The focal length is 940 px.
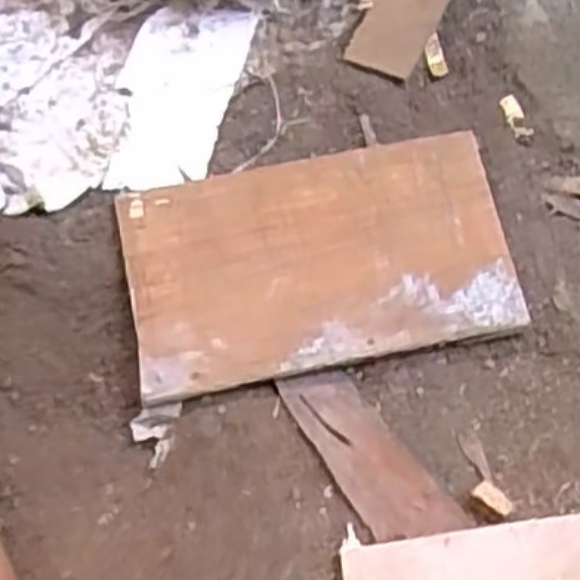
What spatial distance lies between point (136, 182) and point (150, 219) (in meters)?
0.042

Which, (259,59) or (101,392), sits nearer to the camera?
(101,392)

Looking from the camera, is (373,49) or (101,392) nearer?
(101,392)

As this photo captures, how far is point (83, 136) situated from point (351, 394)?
1.020 ft

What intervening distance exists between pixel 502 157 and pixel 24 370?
38.7 centimetres

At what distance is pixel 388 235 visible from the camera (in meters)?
0.666

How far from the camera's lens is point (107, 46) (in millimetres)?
816

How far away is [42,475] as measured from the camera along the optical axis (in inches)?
25.08

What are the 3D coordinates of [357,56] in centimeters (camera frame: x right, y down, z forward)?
(5.6, -19.4, 77.4)

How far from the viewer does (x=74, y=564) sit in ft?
1.975

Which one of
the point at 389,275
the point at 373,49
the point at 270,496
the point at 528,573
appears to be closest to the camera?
the point at 528,573

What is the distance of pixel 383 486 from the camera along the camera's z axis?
1.921ft

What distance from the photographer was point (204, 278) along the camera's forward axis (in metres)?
0.666

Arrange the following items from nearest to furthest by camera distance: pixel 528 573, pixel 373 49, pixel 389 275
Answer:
pixel 528 573, pixel 389 275, pixel 373 49

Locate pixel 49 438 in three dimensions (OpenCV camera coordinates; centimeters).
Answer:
(-16.1, 9.9, 65.7)

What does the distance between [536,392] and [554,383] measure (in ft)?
0.045

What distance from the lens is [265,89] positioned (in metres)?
0.770

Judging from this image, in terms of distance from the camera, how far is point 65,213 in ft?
2.381

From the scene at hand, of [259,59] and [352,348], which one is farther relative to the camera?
[259,59]

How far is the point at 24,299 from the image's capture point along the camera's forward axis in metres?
0.710

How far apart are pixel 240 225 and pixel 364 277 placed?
0.099 metres

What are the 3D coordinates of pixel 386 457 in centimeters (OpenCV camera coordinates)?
(6.1, 10.5, 59.8)

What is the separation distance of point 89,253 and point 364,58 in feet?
0.901
